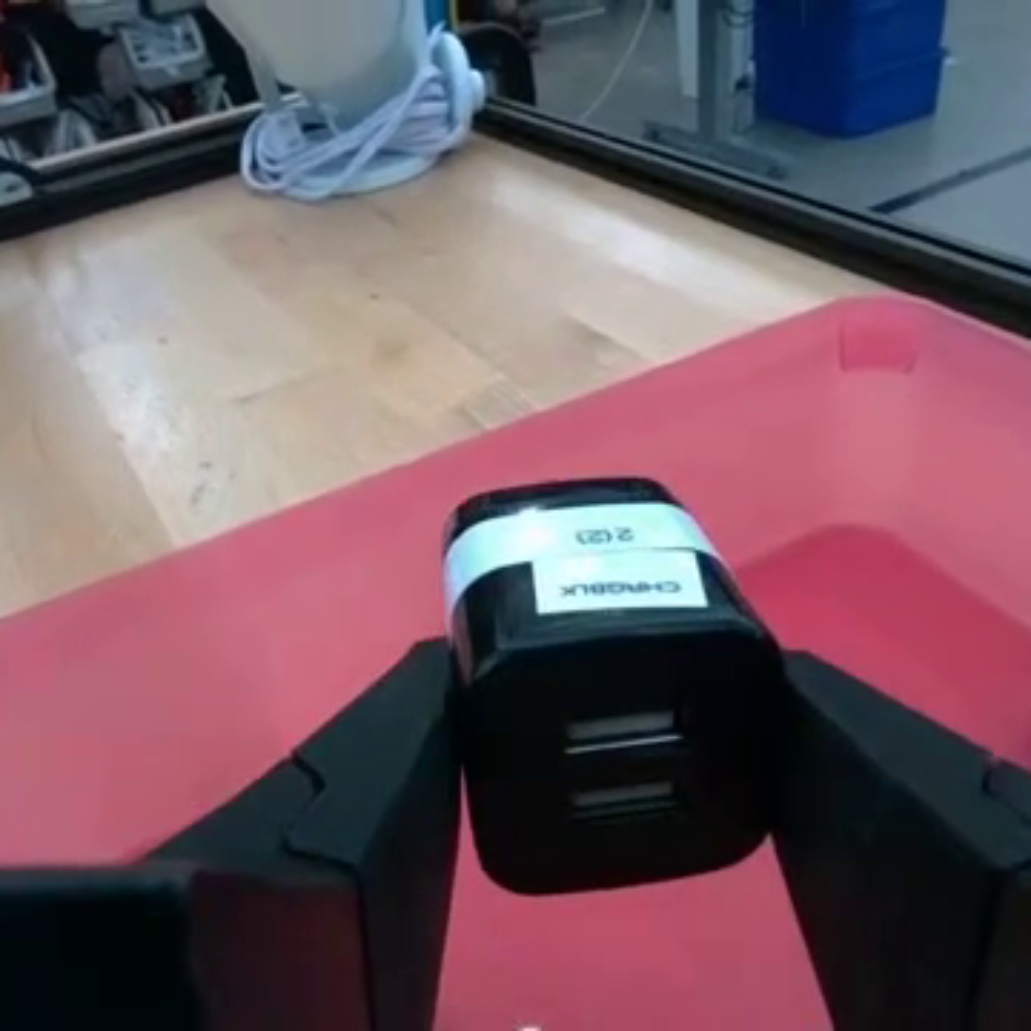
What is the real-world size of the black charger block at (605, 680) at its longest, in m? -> 0.047 metres
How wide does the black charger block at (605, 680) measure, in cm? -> 3.2 centimetres
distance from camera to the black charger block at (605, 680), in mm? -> 91 millimetres
